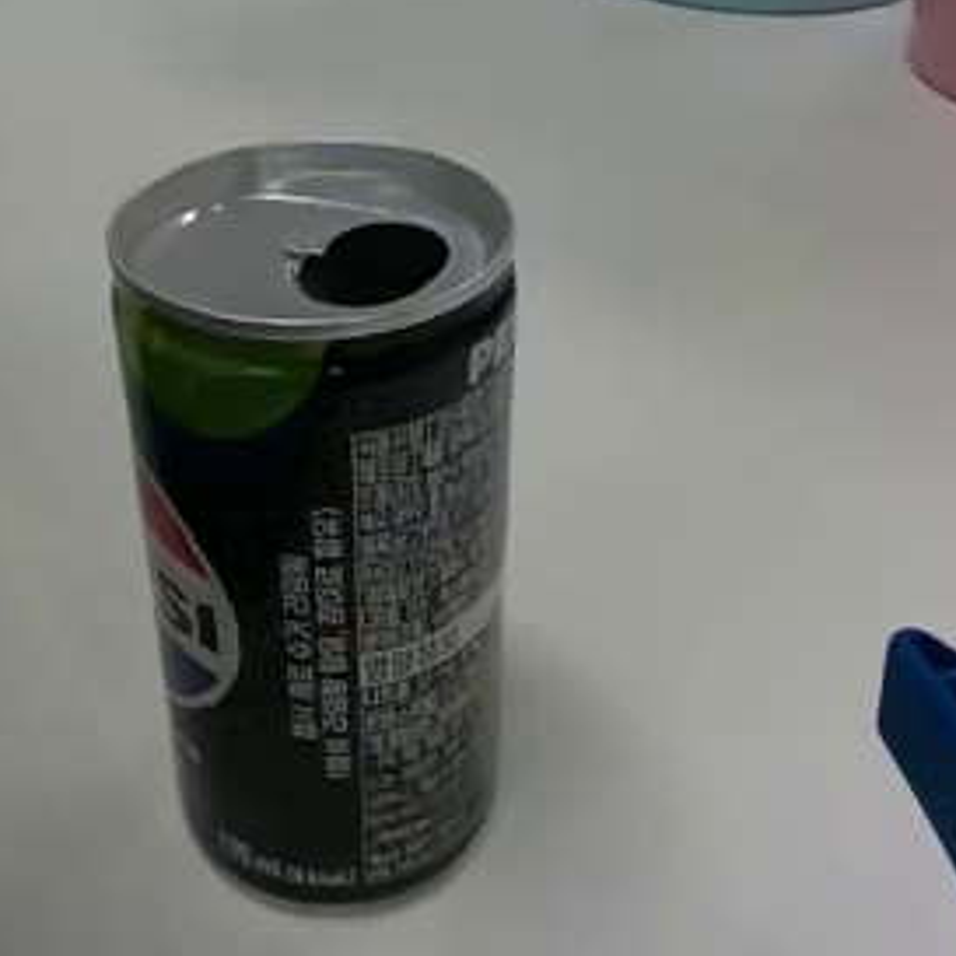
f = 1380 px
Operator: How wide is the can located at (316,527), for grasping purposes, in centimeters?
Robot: 4.8
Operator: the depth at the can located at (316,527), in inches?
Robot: 6.6
